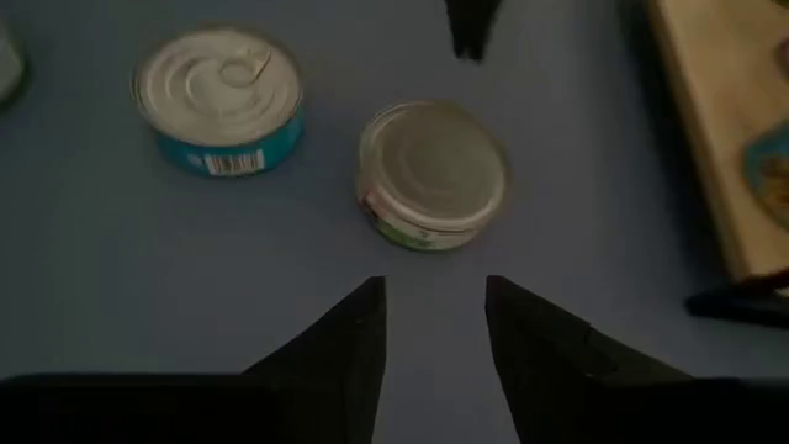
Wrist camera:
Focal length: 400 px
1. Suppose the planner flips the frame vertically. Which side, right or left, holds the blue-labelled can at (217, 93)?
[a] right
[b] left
b
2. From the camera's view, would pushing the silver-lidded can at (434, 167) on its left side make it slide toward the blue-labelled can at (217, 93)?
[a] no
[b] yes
a
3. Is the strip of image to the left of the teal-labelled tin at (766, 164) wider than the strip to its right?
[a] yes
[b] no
a
